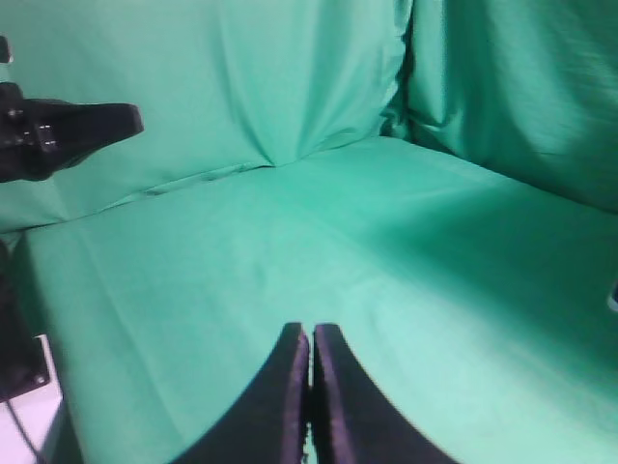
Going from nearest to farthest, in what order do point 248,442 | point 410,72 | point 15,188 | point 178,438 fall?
point 248,442, point 178,438, point 15,188, point 410,72

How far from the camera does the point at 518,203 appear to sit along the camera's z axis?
78.8 cm

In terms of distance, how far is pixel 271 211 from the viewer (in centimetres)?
80.2

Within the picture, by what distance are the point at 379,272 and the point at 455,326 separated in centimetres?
13.0

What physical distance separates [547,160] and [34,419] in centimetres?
79.7

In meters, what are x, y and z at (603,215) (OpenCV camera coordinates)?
(0.454, 0.001, 0.741)

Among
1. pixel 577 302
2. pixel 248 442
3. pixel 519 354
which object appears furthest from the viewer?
pixel 577 302

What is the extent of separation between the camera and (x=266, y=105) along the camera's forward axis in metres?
0.89

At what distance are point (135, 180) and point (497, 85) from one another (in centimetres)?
65.5

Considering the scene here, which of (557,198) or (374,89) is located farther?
(374,89)

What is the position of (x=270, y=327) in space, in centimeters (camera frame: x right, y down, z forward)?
(-4.7, 13.1, 55.2)

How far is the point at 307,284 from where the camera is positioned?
62.1 centimetres

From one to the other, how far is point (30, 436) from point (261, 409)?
47.9 centimetres

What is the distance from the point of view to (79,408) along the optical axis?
468 mm

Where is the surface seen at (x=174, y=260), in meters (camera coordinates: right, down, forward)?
(-0.197, 0.066, 0.683)

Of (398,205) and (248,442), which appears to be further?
(398,205)

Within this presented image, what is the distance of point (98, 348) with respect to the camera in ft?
1.76

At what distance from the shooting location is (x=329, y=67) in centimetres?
91.2

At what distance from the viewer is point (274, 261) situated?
2.201 ft

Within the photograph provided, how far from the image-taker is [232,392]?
0.47 m

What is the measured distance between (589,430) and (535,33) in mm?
590

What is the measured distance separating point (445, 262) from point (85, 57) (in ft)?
1.95

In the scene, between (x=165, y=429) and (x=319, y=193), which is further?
(x=319, y=193)
